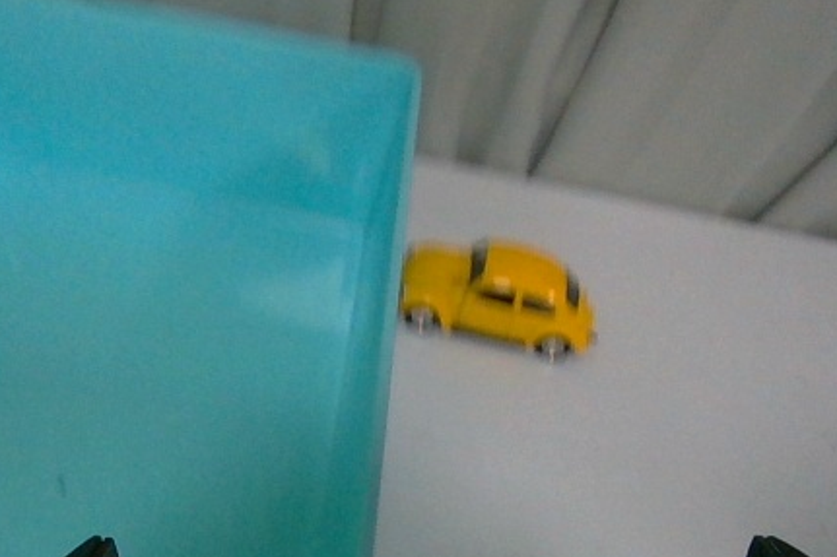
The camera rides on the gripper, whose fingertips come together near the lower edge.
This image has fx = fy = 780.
Test item: indicate whether the turquoise bin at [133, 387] is located left or right of the gripper.

Left.

Test item: indicate whether the toy at [496, 290] is located left or right of the gripper.

Right.

I'd like the distance from the camera to the toy at [496, 290]. Answer in inches.

Roughly 15.1 inches from the viewpoint.

